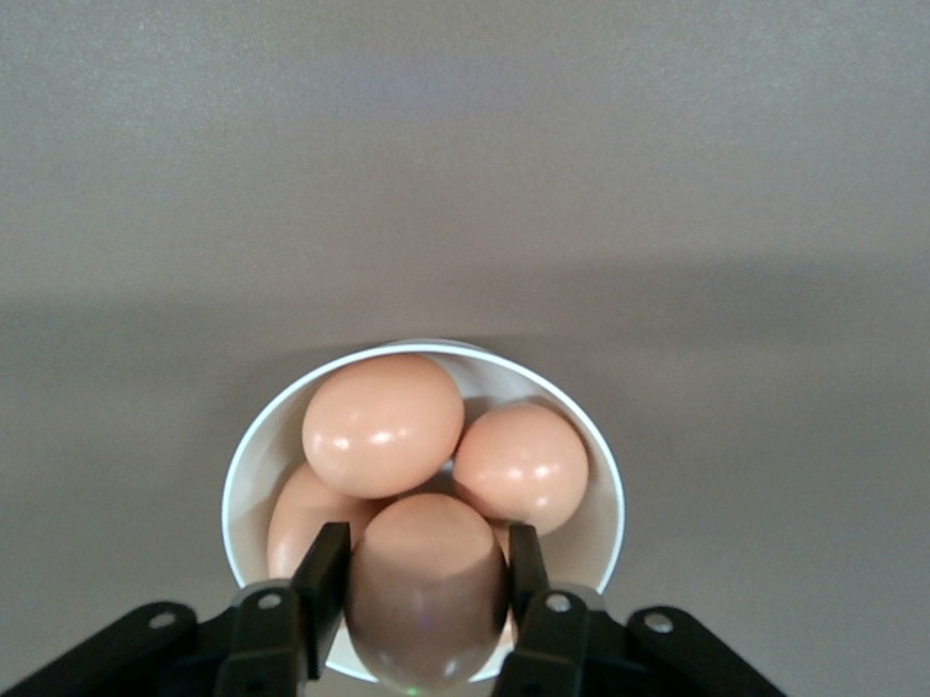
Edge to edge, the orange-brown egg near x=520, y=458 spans 39 mm.
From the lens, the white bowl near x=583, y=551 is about 179 mm away.
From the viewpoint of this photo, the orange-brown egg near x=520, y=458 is 160 mm away.
